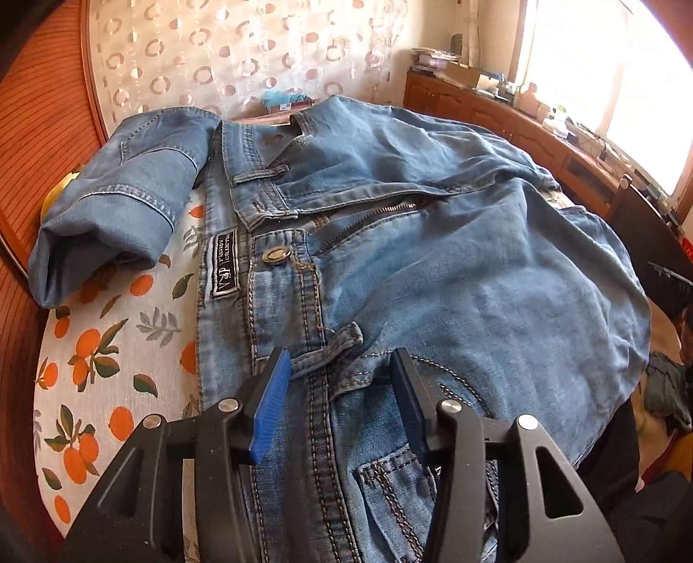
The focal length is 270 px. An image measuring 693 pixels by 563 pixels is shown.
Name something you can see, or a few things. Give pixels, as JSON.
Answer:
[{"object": "orange-print cloth", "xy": [108, 347]}]

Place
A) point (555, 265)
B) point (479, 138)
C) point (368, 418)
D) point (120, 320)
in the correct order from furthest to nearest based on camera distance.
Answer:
point (479, 138)
point (555, 265)
point (120, 320)
point (368, 418)

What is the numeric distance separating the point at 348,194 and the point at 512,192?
0.474ft

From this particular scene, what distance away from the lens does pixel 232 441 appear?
6.4 centimetres

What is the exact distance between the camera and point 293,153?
219mm

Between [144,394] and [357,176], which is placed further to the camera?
[357,176]

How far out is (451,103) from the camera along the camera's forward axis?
1.377 m

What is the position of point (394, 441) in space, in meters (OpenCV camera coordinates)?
(0.023, 0.065, 0.100)

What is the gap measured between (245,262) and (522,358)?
0.173 meters

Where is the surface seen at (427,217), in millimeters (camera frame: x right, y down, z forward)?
(63, -53, 180)

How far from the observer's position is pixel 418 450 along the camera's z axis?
0.219ft

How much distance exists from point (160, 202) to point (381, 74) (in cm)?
218.0

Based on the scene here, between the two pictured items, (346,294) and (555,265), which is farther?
(555,265)

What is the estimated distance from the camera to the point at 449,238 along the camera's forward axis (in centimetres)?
14.7

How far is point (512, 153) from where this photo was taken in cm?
30.8

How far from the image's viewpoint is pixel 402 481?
0.089 meters

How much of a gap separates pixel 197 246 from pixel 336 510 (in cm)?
18.2

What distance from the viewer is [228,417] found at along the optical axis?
0.069 m
